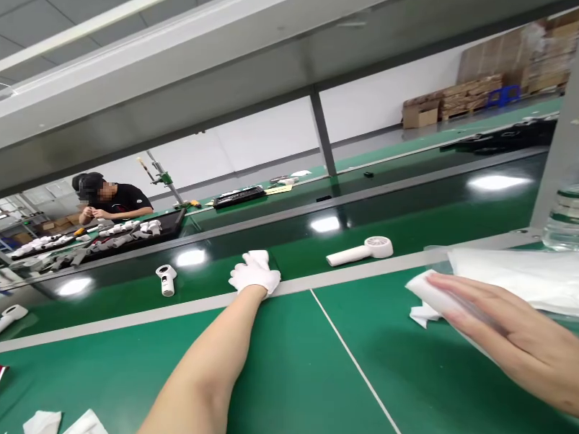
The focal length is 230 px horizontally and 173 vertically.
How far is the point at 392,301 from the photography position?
1.248 ft

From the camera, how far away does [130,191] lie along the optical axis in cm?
144.0

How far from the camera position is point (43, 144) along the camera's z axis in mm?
881

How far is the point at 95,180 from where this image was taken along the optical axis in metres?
1.25

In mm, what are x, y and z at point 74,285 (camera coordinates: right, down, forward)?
(-3720, 1609, 3024)

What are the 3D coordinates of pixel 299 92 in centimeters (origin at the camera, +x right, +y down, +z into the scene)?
(2.6, -67.7, 102.9)

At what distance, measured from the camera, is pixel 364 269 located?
0.46 m

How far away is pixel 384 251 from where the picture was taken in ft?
1.65

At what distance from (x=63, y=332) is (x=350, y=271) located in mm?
599

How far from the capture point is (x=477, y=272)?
0.42 meters

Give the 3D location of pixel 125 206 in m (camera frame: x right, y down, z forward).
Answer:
(-1.244, -0.114, 1.481)

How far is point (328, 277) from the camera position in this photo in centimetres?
45.0

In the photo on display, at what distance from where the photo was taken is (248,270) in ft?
1.48

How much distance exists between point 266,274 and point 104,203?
162.0 cm
